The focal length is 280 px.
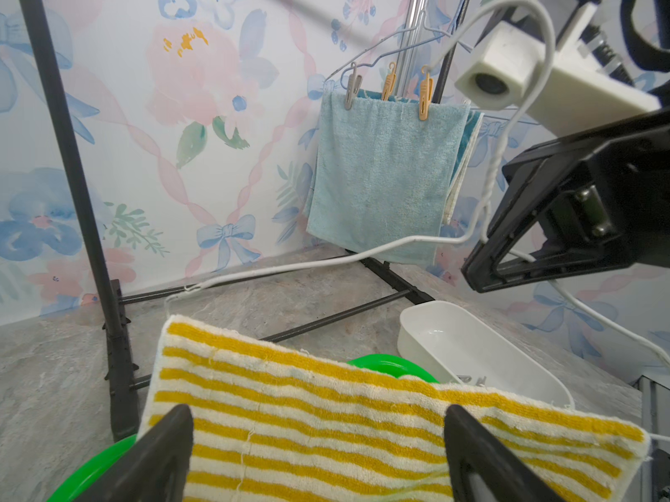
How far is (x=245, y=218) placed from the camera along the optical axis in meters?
0.666

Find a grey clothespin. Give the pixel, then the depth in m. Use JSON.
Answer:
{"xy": [353, 88], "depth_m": 0.556}

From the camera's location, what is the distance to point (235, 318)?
1.671ft

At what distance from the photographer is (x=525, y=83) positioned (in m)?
0.145

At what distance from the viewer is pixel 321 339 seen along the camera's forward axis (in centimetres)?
50.7

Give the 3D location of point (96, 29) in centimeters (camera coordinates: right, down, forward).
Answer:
(-33.5, -29.1, 38.6)

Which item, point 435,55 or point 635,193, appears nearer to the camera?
point 635,193

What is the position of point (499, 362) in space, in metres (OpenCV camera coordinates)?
(0.288, 0.183, 0.503)

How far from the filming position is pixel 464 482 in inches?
3.26

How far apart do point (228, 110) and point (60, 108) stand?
311mm

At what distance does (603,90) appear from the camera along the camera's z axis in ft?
0.462

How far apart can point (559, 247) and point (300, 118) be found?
612mm

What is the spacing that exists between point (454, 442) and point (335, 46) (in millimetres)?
764

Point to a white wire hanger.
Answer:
(320, 265)

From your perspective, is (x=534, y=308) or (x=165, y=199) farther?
(x=534, y=308)

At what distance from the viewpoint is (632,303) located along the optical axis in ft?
1.933

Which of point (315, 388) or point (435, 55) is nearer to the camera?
point (315, 388)

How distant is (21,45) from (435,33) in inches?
32.68

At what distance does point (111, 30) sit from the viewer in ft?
1.303
